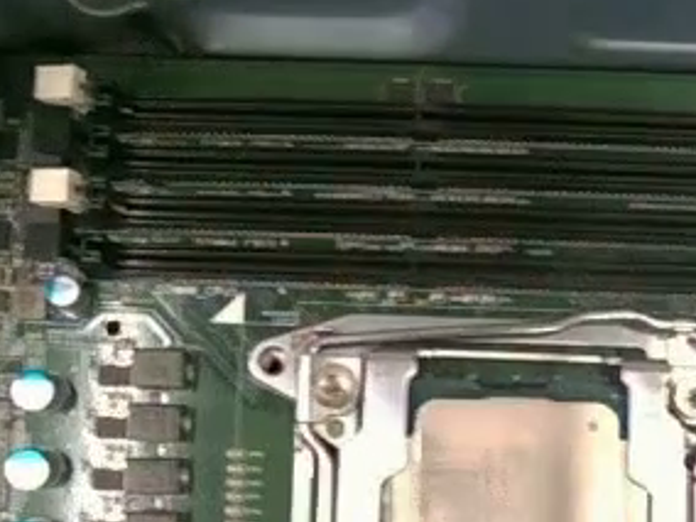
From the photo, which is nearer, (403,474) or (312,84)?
(403,474)

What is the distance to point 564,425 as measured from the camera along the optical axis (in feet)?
0.588

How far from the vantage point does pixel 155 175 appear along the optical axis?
7.72 inches

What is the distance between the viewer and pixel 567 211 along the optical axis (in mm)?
195

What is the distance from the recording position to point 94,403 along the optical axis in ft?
0.621

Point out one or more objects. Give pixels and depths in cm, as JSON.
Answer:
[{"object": "cpu cover", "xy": [336, 498], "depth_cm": 18.0}]

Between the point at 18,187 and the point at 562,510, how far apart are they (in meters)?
0.125

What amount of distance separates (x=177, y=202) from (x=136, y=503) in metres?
0.059

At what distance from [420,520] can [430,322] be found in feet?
0.127

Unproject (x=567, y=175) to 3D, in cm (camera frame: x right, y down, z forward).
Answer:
(4.4, -1.7, 19.7)

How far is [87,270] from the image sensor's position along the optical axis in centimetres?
19.3

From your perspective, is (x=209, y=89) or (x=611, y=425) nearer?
(x=611, y=425)

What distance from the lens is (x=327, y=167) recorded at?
19.7 centimetres

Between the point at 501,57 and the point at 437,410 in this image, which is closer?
the point at 437,410

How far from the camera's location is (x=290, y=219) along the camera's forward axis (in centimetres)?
19.5

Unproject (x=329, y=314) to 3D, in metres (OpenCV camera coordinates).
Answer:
(-0.004, 0.011, 0.193)

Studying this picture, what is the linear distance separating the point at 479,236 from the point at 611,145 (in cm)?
3.3

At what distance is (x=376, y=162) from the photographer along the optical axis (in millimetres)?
198
